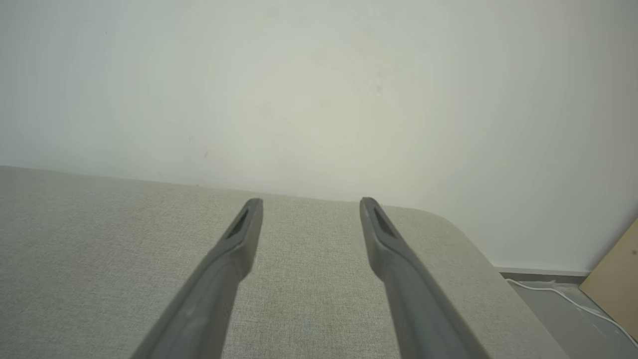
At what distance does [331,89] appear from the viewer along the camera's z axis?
518 mm

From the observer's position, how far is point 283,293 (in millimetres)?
253

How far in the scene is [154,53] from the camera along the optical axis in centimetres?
48.0

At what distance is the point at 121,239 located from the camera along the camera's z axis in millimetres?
282

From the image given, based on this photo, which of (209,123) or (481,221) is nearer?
(209,123)

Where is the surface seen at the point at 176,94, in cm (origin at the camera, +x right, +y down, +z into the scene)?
(-30.2, -17.9, 51.5)

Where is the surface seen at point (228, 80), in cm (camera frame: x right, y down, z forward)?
(-18.6, -20.5, 50.6)

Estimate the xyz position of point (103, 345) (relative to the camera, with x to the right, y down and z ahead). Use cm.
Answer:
(-16.8, 13.2, 18.2)

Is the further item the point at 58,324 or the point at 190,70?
the point at 190,70

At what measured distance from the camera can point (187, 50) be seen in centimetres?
48.0

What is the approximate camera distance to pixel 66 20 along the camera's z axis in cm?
44.7

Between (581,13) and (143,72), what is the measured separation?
0.917m

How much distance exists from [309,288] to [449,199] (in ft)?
1.723

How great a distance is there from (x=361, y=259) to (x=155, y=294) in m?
0.229

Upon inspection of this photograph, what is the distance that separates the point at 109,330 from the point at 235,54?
0.477 m

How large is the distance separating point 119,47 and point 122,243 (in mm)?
428

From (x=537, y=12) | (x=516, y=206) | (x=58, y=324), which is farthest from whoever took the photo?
(x=516, y=206)

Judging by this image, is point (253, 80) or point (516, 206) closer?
point (253, 80)

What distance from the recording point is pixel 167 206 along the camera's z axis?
1.186 ft

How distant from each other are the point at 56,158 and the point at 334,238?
0.702 metres

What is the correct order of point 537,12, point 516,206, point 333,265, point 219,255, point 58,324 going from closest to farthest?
point 219,255
point 58,324
point 333,265
point 537,12
point 516,206

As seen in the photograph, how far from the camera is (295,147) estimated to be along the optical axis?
571 millimetres

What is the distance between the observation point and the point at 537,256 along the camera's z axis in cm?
74.5
